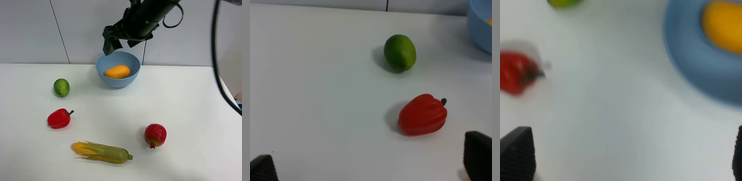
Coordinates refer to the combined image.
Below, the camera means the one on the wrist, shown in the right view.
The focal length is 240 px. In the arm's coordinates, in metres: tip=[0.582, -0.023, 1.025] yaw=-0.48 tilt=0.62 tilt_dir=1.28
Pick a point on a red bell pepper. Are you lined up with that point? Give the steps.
Red bell pepper: pixel (510, 73)
Going straight down, the gripper lands at: (648, 133)
Offset right in the image ~ -0.171 m
Offset up in the image ~ 0.072 m
Image right, in the arm's axes = (cos(yaw), sin(yaw)) = (cos(-0.48), sin(-0.48)) = (0.887, -0.462)
Image up, in the arm's axes = (-sin(yaw), cos(yaw)) = (0.462, 0.887)
Move = offset right * image right + offset up * image up = -0.171 * (0.887, -0.462) + 0.072 * (0.462, 0.887) = (-0.118, 0.143) m
New position = tip + move = (0.582, -0.023) + (-0.118, 0.143) = (0.464, 0.120) m
Length of the move = sqrt((-0.118)**2 + 0.143**2) = 0.185 m
Lined up (within 0.02 m)? 0.185 >= 0.02, so no
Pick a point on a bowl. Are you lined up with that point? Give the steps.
Bowl: pixel (691, 51)
Going straight down, the gripper lands at: (648, 133)
Offset right in the image ~ 0.057 m
Offset up in the image ~ 0.104 m
Image right, in the arm's axes = (cos(yaw), sin(yaw)) = (cos(-0.48), sin(-0.48)) = (0.887, -0.462)
Image up, in the arm's axes = (-sin(yaw), cos(yaw)) = (0.462, 0.887)
Move = offset right * image right + offset up * image up = 0.057 * (0.887, -0.462) + 0.104 * (0.462, 0.887) = (0.099, 0.066) m
New position = tip + move = (0.582, -0.023) + (0.099, 0.066) = (0.681, 0.043) m
Length of the move = sqrt(0.099**2 + 0.066**2) = 0.119 m
Lined up (within 0.02 m)? 0.119 >= 0.02, so no
